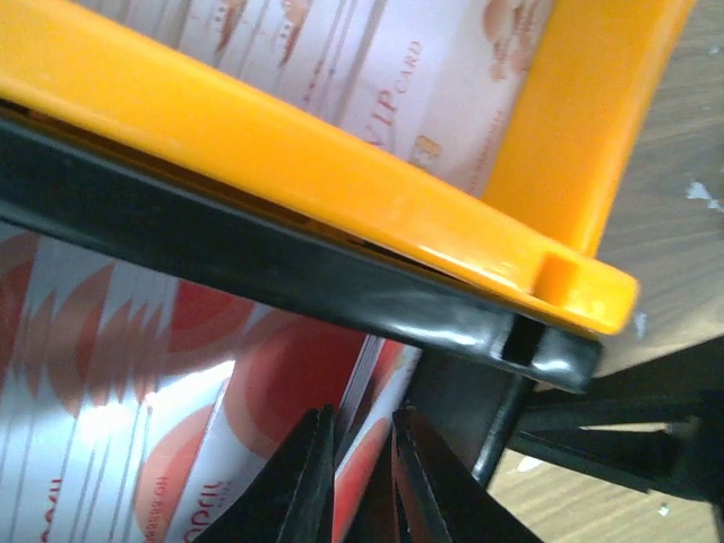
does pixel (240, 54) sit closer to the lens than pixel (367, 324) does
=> no
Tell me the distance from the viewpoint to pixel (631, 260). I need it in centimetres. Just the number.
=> 17.7
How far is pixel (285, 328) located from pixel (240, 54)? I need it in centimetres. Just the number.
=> 6.8
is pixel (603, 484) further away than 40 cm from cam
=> no
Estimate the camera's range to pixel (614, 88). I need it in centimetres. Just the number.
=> 11.0
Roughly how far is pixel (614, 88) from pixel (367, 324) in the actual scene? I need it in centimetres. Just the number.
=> 9.8
